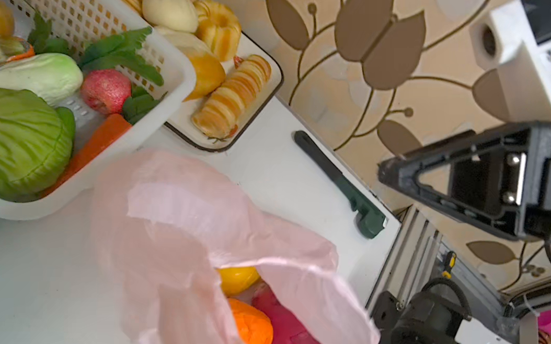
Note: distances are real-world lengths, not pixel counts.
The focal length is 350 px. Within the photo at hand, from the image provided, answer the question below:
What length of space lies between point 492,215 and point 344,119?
0.515m

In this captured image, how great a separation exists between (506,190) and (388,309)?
0.383m

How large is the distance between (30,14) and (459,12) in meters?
0.566

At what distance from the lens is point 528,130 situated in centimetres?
18.4

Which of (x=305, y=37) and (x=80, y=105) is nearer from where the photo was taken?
(x=80, y=105)

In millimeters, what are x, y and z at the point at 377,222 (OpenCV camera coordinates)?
(182, 84, 597)

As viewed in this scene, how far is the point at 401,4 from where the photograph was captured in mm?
547

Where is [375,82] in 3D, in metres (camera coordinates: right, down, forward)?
(0.178, -0.143, 0.626)

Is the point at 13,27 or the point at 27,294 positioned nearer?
the point at 27,294

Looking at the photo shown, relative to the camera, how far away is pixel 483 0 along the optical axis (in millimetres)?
483

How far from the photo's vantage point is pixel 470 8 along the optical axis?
49.5cm

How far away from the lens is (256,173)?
0.559 m

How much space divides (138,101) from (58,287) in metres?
0.219

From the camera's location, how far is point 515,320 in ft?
2.085

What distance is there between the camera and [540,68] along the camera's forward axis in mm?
208

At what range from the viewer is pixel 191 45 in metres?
0.547

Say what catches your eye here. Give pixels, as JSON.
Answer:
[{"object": "magenta dragon fruit", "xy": [290, 342]}]

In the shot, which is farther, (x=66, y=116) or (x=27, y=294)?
(x=66, y=116)
